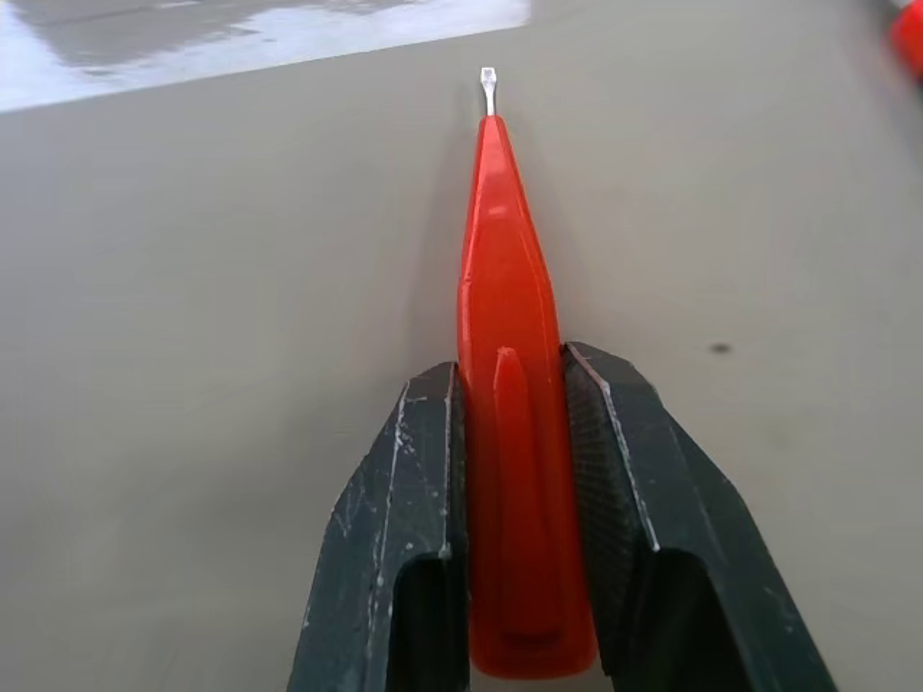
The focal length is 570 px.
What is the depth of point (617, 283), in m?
0.111
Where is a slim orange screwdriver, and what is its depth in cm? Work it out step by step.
Pixel: (498, 260)
Edge pixels: (462, 380), (561, 368)
Apparent size = sqrt((561 - 462)^2 + (380 - 368)^2) = 100 px
Physical size: about 1.6 cm
Distance from the camera = focal length * physical size / apparent size = 570 * 1.6 / 100 = 9.1 cm
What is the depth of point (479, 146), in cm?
10.8
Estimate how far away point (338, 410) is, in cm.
10.1
